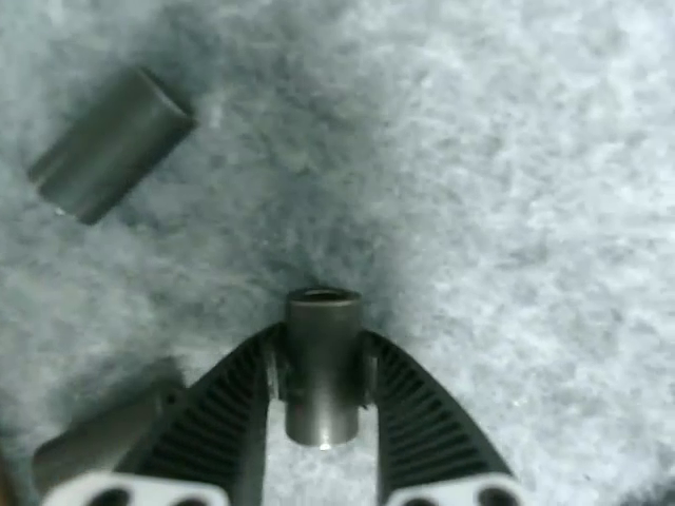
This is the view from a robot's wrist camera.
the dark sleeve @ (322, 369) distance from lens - 104 mm.
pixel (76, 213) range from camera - 100 mm.
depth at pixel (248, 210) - 112 mm.
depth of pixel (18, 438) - 116 mm.
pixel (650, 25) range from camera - 110 mm.
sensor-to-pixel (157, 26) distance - 105 mm.
